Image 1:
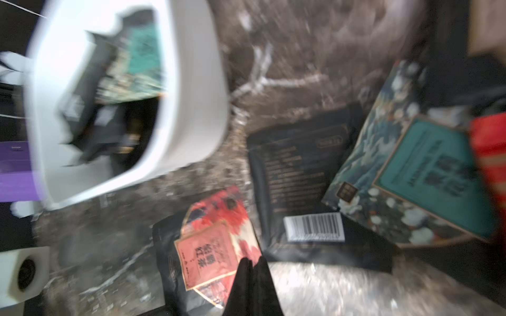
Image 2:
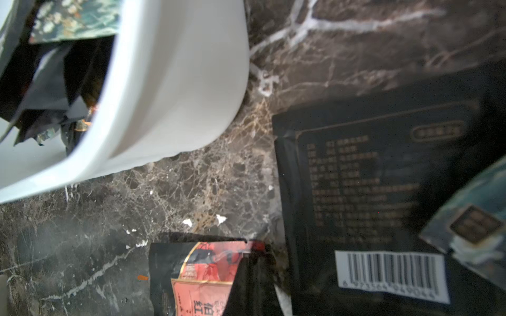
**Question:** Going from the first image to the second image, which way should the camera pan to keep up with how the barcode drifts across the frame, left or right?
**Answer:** right

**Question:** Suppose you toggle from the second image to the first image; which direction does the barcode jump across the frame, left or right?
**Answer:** left

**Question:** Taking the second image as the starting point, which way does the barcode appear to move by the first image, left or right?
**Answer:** left

